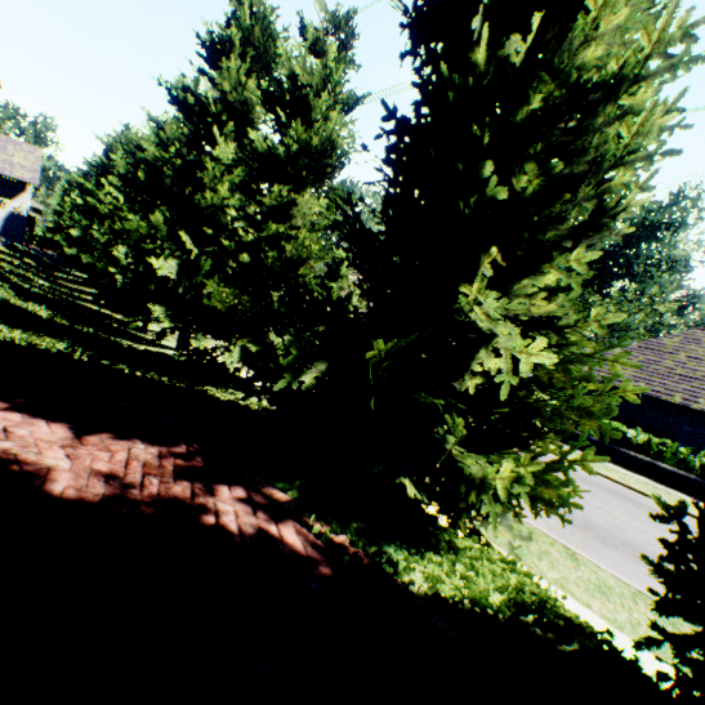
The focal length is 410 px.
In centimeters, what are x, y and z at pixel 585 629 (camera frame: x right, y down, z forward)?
(234, 280, 409)

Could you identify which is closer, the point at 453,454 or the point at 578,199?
the point at 453,454

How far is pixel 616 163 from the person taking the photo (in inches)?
178

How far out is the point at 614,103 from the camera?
182 inches

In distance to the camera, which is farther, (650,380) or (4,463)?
(650,380)

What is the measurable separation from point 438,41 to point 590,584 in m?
9.27

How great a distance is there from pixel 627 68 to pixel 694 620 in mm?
5165

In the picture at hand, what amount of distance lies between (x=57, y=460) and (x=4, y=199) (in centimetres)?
5697

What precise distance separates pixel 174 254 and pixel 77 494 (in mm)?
11076

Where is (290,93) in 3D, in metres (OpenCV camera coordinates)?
(-1.38, -5.63, 9.25)

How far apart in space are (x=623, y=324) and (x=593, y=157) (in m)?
73.9

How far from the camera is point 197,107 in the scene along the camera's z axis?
41.9ft

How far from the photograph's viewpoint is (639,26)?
4215 mm

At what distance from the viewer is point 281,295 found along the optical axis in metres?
5.96

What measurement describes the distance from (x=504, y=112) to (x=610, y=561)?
9228 mm

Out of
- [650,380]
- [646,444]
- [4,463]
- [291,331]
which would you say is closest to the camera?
[4,463]

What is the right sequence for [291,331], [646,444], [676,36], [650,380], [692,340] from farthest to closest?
1. [692,340]
2. [650,380]
3. [646,444]
4. [291,331]
5. [676,36]

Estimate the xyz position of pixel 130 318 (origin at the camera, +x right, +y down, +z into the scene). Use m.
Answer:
(-9.53, -1.39, 17.50)

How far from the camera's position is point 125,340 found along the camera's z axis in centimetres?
1280

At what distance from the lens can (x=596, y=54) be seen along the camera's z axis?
451cm

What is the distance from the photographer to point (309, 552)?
12.4 feet

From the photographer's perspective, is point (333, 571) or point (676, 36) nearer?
point (333, 571)

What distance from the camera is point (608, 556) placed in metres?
9.16
